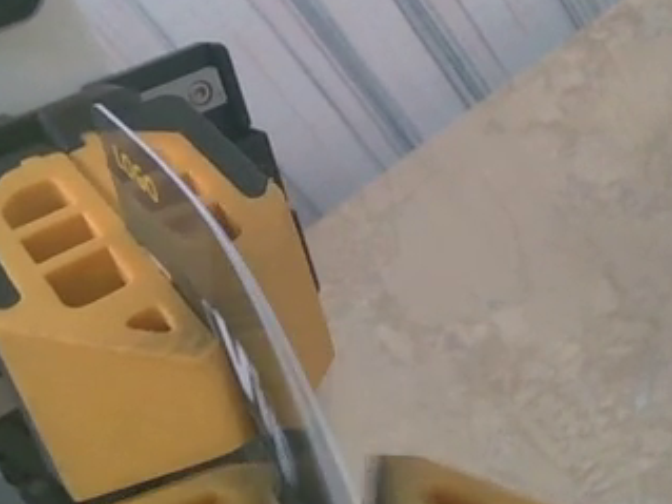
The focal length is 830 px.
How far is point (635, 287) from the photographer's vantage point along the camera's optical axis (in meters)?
0.440

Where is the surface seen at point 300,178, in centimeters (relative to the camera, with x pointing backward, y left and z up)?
(-75.0, 3.3, 6.8)

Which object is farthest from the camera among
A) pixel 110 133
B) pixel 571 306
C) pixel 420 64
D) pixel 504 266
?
pixel 420 64

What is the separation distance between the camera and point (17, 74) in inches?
6.67

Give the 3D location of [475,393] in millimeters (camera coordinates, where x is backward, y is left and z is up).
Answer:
(-460, -76, -76)

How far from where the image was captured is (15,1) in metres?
0.159

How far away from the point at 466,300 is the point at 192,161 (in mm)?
387

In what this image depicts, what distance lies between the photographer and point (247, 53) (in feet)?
2.247

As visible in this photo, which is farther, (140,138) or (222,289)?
(140,138)

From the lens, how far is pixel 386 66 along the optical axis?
70.8 cm

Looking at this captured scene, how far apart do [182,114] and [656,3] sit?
551mm

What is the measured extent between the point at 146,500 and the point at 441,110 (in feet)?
2.231

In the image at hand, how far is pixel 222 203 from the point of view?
136mm

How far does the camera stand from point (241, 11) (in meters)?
0.666

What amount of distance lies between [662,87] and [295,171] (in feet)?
1.068

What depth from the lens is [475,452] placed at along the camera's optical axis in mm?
433

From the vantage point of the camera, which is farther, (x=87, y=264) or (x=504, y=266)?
(x=504, y=266)

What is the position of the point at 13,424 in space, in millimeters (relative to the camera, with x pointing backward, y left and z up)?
(-186, 72, -38)

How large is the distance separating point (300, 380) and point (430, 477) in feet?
0.064

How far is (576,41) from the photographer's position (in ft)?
2.108

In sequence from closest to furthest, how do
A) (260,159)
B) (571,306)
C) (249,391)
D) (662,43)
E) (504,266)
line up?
(249,391) → (260,159) → (571,306) → (504,266) → (662,43)

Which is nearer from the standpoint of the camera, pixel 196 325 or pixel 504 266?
pixel 196 325

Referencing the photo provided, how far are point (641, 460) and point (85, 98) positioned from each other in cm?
30.4
